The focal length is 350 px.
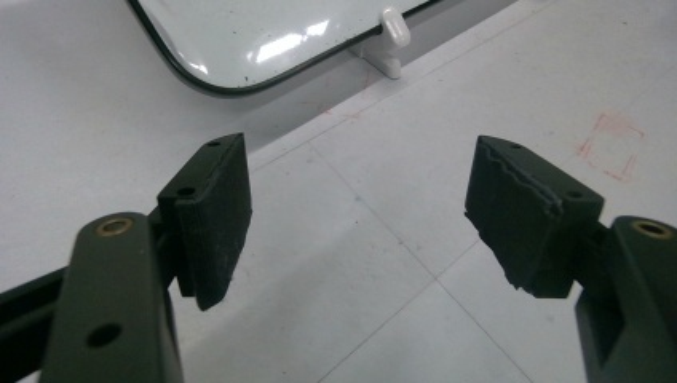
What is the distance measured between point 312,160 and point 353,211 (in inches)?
1.39

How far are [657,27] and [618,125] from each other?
122 millimetres

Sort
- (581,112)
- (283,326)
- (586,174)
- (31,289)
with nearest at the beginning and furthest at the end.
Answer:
(31,289) → (283,326) → (586,174) → (581,112)

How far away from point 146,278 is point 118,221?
22 millimetres

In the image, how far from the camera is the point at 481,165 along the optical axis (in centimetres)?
10.0

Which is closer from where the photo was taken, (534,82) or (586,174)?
(586,174)

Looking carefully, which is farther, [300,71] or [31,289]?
[300,71]

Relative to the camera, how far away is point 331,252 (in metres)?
0.151

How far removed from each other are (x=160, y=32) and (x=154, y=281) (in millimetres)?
122

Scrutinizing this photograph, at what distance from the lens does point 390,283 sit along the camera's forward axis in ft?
0.478

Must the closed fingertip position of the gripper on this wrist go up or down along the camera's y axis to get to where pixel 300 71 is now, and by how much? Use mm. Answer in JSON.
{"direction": "up", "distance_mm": 55}

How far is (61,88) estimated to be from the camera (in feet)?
0.641

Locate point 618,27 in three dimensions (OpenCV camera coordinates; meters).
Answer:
(0.207, -0.121, 0.254)

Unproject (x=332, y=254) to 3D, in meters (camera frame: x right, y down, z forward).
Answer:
(-0.003, 0.027, 0.151)

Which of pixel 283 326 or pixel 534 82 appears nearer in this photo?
pixel 283 326

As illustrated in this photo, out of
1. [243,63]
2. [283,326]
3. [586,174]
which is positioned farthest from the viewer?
[586,174]

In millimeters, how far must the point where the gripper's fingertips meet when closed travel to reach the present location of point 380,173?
69

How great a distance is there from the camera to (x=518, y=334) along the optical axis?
13.8 centimetres

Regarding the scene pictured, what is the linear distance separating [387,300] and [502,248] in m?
0.063

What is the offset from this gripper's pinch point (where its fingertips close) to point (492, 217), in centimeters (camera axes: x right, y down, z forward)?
(3.8, 1.2, -1.2)

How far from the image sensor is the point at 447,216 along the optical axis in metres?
0.164

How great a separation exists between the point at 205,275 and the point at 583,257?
8.5 centimetres

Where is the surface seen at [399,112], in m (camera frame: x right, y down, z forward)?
(0.035, -0.045, 0.197)

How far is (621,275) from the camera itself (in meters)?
0.062

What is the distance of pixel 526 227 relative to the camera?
82 millimetres

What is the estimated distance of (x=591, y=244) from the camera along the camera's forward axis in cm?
7.3

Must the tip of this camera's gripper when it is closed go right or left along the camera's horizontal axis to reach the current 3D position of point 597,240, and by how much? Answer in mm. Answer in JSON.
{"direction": "right", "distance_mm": 51}
